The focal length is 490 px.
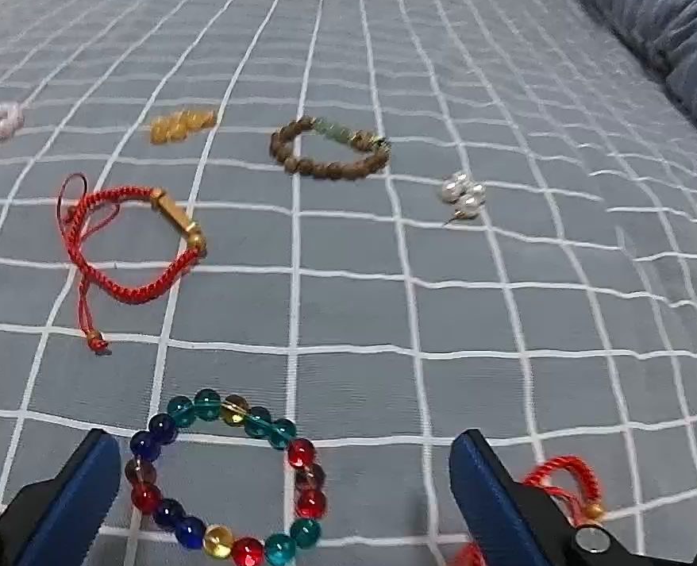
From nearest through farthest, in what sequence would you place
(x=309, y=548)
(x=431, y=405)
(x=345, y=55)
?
1. (x=309, y=548)
2. (x=431, y=405)
3. (x=345, y=55)

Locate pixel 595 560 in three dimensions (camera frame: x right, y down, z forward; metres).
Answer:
(0.043, 0.045, 0.065)

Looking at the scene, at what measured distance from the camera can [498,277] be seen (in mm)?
223

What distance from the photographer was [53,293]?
17.6 cm

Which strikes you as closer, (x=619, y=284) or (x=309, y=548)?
(x=309, y=548)

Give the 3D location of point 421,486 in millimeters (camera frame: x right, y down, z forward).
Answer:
(26, 68, 156)

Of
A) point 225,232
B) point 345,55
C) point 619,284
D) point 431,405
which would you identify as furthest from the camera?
point 345,55

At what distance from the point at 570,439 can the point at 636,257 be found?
137mm

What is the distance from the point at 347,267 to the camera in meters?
0.210

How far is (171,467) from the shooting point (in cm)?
14.4

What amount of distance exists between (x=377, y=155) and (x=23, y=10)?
503mm

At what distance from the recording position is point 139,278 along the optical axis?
0.615 feet

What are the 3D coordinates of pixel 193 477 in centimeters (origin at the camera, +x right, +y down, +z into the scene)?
(-4.9, 6.3, 14.3)

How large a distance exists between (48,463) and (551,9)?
0.847m

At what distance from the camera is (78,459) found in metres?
0.085

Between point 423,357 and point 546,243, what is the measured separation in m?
0.107

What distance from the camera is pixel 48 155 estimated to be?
0.231 metres

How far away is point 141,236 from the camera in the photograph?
0.202 m

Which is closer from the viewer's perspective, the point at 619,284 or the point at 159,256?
the point at 159,256

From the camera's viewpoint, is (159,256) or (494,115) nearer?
(159,256)

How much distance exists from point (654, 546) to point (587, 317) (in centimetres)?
11.1

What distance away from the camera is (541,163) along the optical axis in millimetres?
292

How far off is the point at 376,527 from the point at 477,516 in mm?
61
